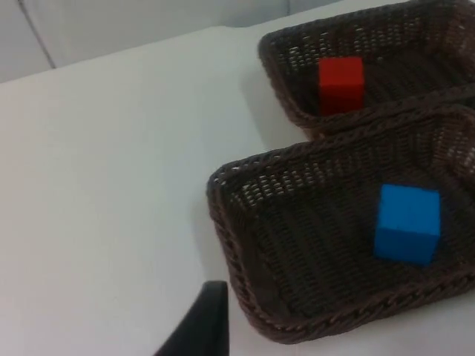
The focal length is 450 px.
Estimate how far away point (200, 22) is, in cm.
73.8
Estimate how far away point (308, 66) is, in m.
0.615
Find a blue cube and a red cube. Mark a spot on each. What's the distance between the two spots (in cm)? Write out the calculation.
Blue cube: pixel (408, 230), depth ≈ 39.2 cm
Red cube: pixel (342, 78), depth ≈ 52.3 cm
Difference in the image plane ≈ 16.4 cm
Depth difference = 52.3 - 39.2 = 13.1 cm
Straight-line distance = √(difference in the image plane² + depth difference²) = √(16.4² + 13.1²) = 21.0 cm
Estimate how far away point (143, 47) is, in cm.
72.7
